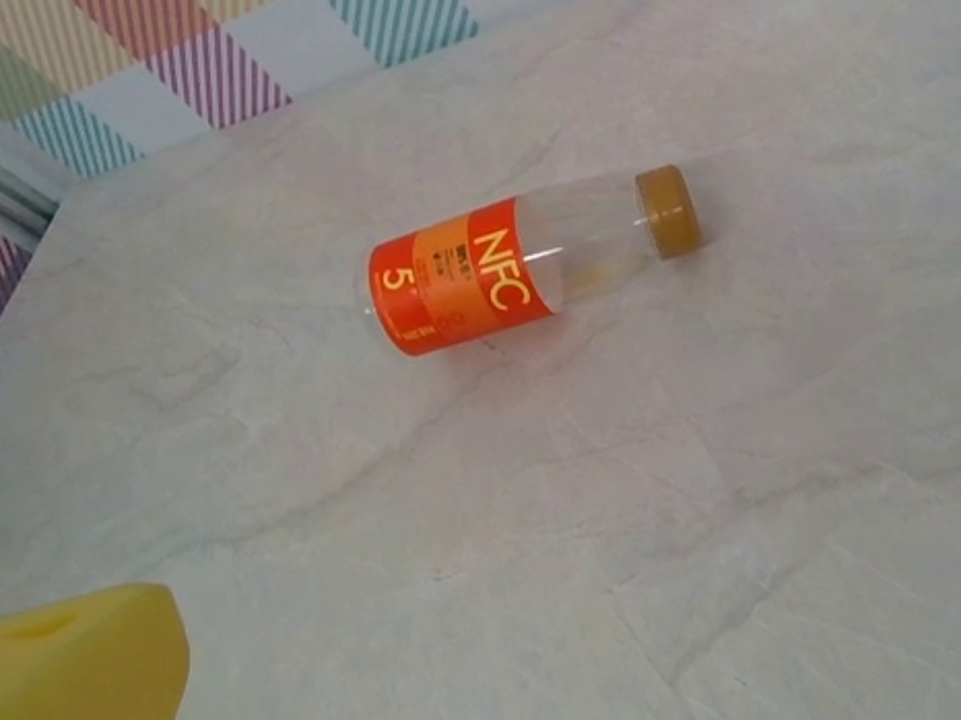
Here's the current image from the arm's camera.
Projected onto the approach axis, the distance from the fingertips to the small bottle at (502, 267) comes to 10 inches.
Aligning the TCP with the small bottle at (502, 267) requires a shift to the left.
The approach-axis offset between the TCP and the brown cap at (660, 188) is 11 inches.
